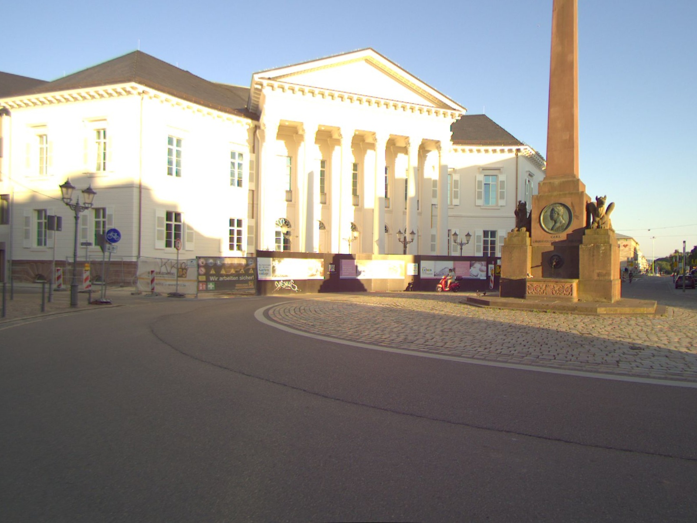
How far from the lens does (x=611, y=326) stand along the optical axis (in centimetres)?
947

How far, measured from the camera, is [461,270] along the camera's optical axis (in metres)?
31.5

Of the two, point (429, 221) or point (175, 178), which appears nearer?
point (175, 178)

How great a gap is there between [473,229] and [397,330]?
3440 cm

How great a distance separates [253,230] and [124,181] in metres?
10.1

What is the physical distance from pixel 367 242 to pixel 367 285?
9.26 metres

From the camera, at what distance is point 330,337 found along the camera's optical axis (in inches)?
326

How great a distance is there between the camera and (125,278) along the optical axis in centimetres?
2995

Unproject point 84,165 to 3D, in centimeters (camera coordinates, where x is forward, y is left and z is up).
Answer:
(3119, 1835, 639)

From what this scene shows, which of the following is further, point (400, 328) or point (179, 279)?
point (179, 279)

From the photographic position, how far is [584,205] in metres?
14.9

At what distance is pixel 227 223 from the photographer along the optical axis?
116ft

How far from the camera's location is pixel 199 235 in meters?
33.8

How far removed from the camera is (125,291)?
24.2m

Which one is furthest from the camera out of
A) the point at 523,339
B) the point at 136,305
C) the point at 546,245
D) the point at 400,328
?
the point at 136,305

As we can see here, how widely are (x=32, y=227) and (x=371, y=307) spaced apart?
101 feet

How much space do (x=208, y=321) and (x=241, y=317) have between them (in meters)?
1.02

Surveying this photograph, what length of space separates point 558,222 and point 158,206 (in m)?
26.9

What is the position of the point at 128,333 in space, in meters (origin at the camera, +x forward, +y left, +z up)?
(9.16, 4.52, -1.43)

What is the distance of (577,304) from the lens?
482 inches

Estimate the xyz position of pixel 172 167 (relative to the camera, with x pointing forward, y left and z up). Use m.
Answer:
(32.54, 12.87, 6.69)

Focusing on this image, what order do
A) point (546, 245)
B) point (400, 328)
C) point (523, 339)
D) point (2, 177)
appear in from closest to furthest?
point (523, 339) → point (400, 328) → point (546, 245) → point (2, 177)

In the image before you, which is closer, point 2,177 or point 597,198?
point 597,198
